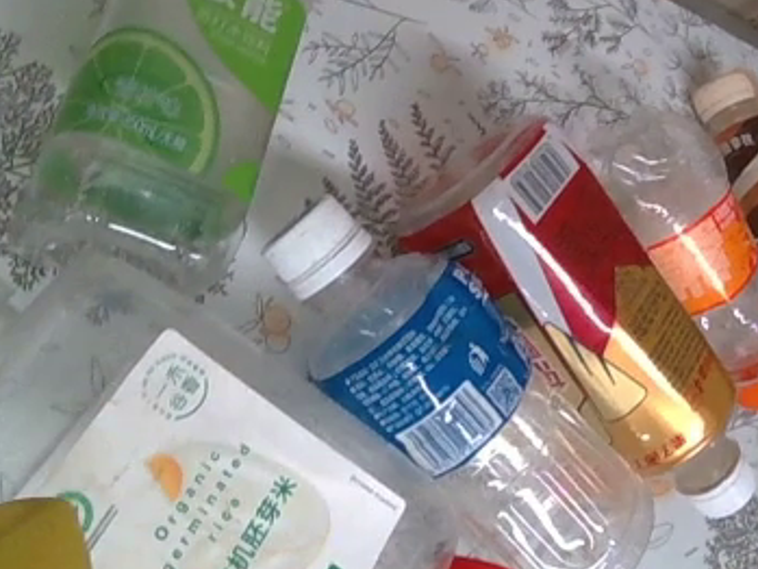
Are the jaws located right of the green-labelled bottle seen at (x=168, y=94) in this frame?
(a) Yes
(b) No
a
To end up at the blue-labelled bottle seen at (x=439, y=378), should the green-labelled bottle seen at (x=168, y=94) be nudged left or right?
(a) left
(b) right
b
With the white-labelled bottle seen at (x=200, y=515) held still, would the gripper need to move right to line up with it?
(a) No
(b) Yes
a
